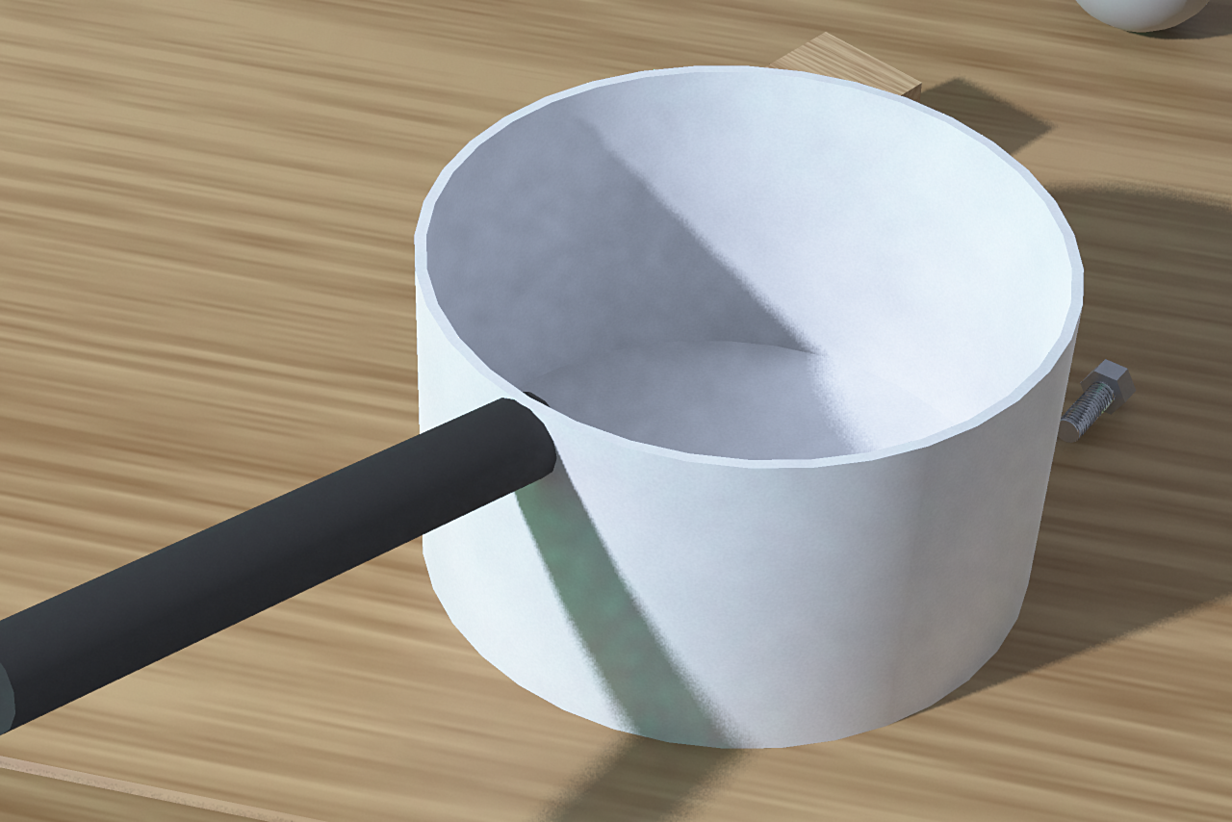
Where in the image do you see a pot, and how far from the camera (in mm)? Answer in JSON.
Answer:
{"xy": [693, 335], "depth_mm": 994}

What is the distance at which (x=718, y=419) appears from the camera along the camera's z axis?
38.13 inches

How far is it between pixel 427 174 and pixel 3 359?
152mm

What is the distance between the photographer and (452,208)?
90.5cm

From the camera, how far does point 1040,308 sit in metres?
0.910

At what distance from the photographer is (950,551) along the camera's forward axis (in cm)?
85.2

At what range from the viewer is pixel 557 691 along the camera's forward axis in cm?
87.9

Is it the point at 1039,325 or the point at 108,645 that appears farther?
the point at 1039,325

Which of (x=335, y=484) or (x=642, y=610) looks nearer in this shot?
(x=335, y=484)

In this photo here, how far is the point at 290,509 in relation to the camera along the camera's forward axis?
2.532 ft

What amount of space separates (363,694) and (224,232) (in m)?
0.203

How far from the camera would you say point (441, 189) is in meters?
0.893

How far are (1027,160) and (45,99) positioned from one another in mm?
308

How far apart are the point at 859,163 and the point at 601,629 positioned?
16.9 centimetres

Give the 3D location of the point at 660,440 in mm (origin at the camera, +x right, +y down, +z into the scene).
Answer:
(12, 8, 960)

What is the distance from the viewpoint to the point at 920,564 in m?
0.848

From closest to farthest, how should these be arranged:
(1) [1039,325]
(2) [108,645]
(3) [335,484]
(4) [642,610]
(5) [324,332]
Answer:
(2) [108,645], (3) [335,484], (4) [642,610], (1) [1039,325], (5) [324,332]

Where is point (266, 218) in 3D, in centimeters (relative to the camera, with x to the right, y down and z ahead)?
(-10.5, -5.8, 104.0)
